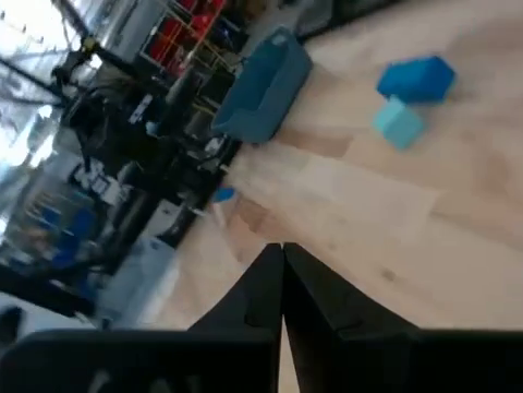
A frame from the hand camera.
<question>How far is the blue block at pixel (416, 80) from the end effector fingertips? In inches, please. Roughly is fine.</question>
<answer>Roughly 10 inches.</answer>
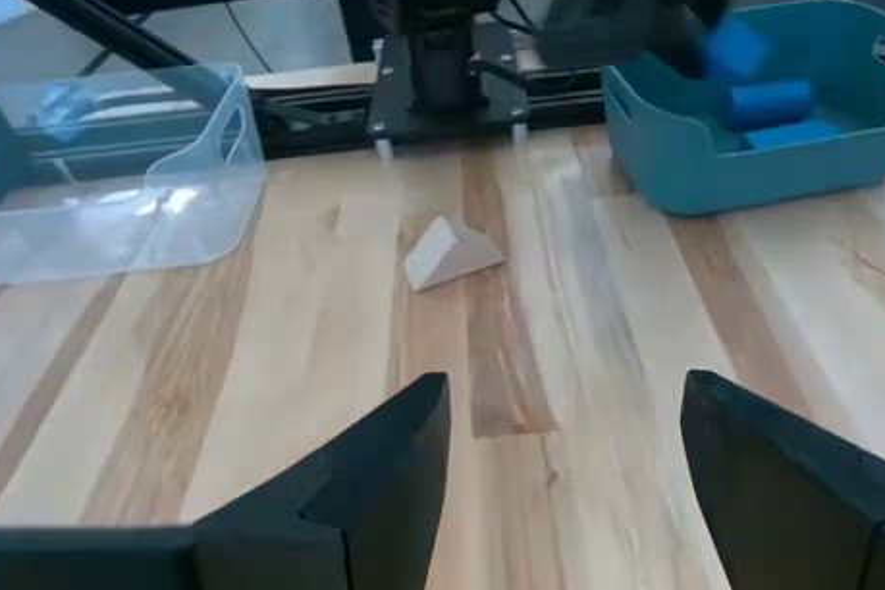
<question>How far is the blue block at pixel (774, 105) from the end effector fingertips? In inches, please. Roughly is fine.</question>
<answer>Roughly 17 inches.</answer>
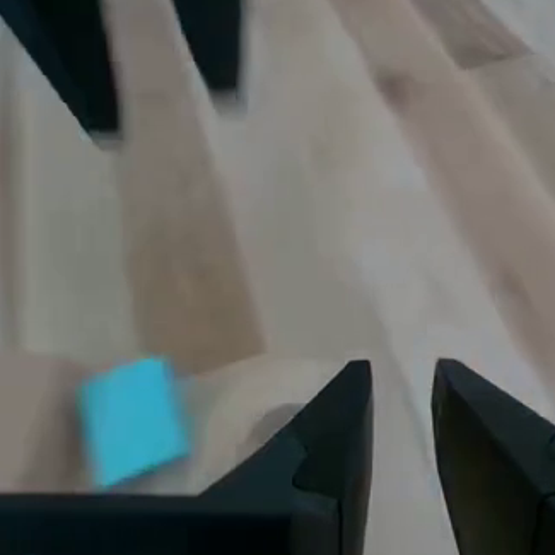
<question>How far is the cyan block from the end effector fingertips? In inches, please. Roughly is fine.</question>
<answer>Roughly 4 inches.</answer>
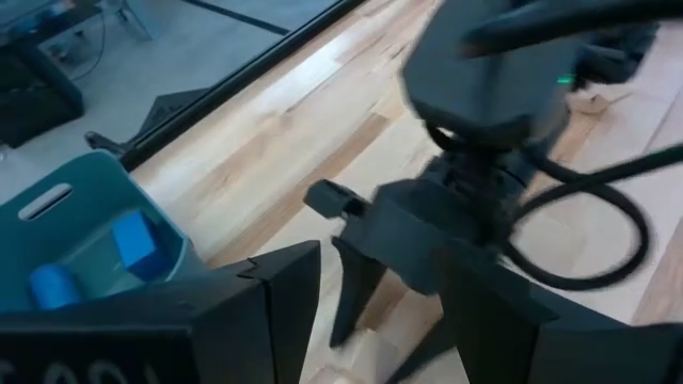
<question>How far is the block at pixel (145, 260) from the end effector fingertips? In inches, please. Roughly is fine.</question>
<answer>Roughly 11 inches.</answer>
